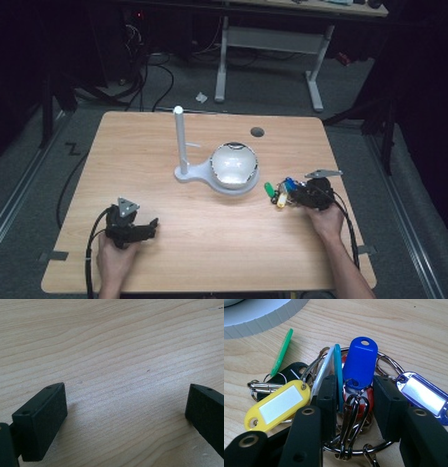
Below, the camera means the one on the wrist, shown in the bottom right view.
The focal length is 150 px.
Judging from the image, the yellow tag near [276, 404] is about 0.041 m long.
Looking through the camera, the yellow tag near [276, 404] is about 0.093 m away.
The distance from the camera to the purple-rimmed tag near [427, 396] comes out to 0.105 m.
Measured point to point, the green tag near [281, 351] and the yellow tag near [276, 404] are 0.054 m apart.
